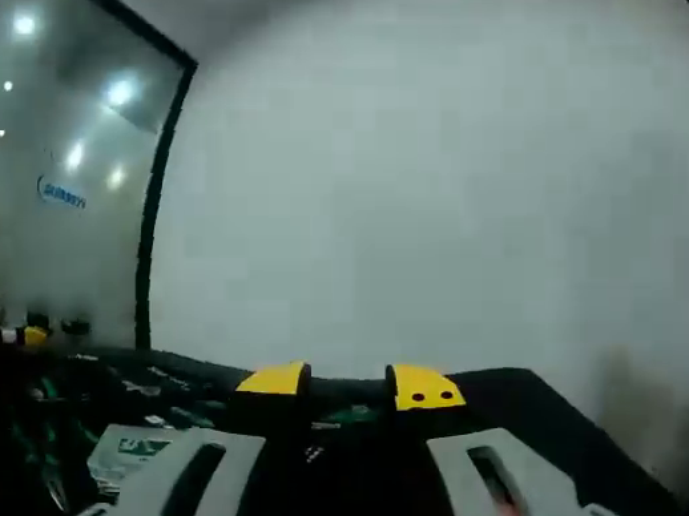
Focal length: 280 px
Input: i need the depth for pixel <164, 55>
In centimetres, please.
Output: 97.2 centimetres
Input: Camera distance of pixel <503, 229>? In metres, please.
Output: 0.481 metres
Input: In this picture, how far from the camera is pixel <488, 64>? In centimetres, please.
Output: 51.5 centimetres
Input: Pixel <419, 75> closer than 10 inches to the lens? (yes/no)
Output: no
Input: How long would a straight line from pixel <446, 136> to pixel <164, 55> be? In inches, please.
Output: 59.4 inches
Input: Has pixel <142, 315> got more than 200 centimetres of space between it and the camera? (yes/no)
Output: no
